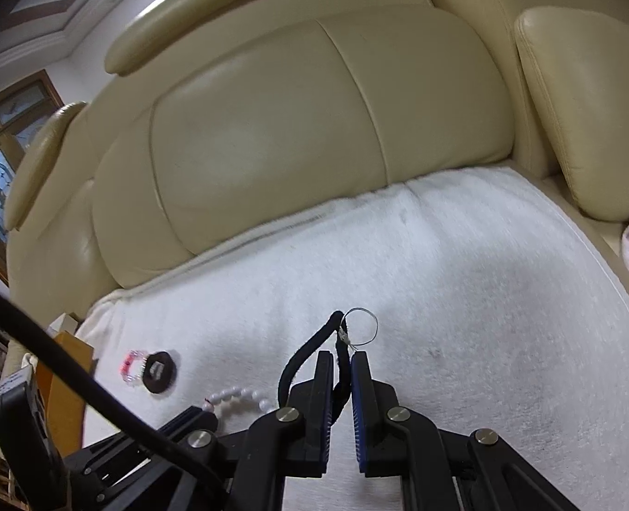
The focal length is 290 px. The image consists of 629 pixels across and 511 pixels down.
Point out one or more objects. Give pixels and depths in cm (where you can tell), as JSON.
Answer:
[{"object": "black cord", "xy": [308, 352]}, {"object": "cream leather sofa seat", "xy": [310, 112], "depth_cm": 29.4}, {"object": "orange box", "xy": [66, 415]}, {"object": "thin wire ring", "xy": [361, 327]}, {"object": "sofa armrest", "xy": [597, 112]}]

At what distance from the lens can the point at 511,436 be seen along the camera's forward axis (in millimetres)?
105

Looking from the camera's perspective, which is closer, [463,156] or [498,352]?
[498,352]

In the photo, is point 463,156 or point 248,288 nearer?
point 248,288

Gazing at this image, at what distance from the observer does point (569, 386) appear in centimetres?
10.5

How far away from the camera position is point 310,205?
1.078 ft

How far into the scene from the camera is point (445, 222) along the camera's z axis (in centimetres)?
24.1

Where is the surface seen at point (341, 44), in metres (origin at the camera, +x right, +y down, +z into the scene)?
(0.026, -0.263, 0.280)

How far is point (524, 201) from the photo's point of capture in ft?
0.744

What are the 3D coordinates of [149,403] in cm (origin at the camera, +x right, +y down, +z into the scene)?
(-17.2, 14.2, 22.4)

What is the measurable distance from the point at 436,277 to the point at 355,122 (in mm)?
195

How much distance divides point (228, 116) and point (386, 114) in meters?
0.185

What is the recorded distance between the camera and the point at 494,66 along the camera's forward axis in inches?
10.98

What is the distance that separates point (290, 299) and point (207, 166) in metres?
0.198

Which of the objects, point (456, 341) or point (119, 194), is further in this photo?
point (119, 194)

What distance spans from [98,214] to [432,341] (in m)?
0.561

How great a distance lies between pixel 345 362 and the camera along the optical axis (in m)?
0.123

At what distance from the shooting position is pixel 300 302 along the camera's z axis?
240mm
